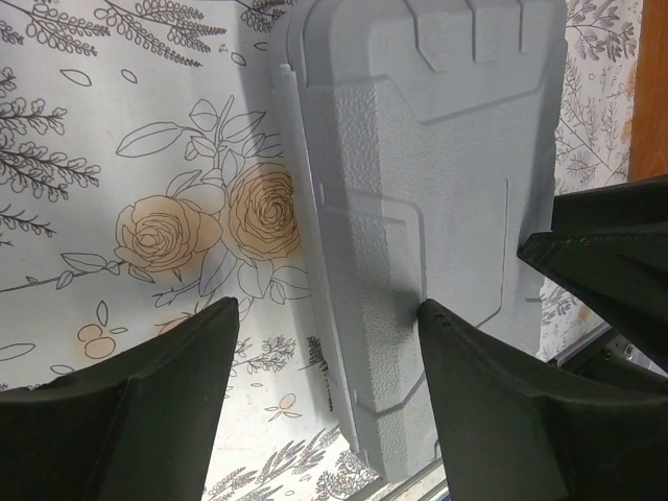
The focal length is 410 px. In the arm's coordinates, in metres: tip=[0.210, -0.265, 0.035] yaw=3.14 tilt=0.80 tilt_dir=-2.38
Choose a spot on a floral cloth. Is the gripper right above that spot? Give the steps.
Floral cloth: at (147, 188)
Spot straight below the gripper: (325, 306)
Error right in the picture ~ -0.048 m
Error up in the picture ~ 0.045 m
Picture right, in the arm's axes = (cos(yaw), sin(yaw)) = (cos(3.14), sin(3.14)) = (-1.000, 0.002)
Picture up, in the arm's axes = (-sin(yaw), cos(yaw)) = (-0.002, -1.000)
Move = error right * picture right + error up * picture up = -0.048 * (-1.000, 0.002) + 0.045 * (-0.002, -1.000) = (0.048, -0.045) m
Goal = tip + move = (0.210, -0.265) + (0.048, -0.045) = (0.258, -0.310) m
Distance to move = sqrt(0.048**2 + (-0.045)**2) = 0.066 m
Lined up (within 0.02 m)? 0.066 >= 0.02, so no
